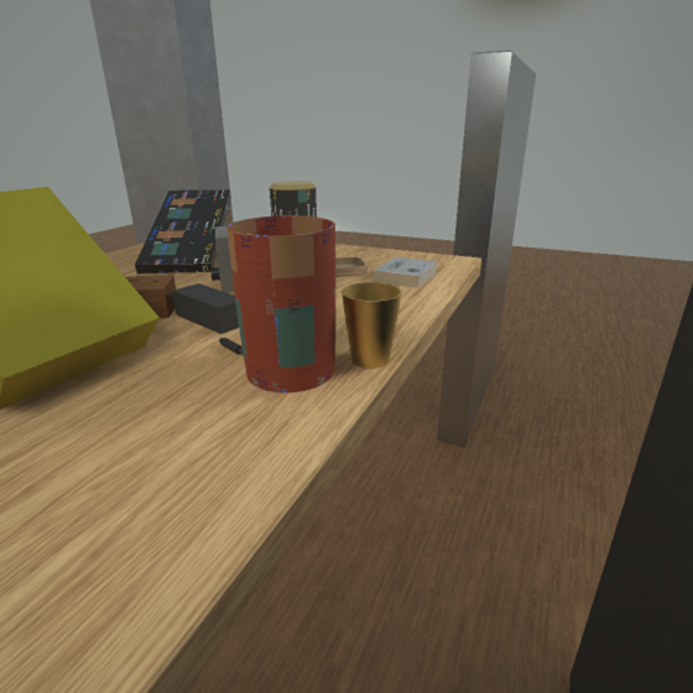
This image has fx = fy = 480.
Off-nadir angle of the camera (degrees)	65
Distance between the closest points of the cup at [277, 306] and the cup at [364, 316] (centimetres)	0.7
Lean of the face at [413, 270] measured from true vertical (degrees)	88
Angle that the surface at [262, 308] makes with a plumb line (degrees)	1
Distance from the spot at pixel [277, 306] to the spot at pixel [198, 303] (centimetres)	18.3
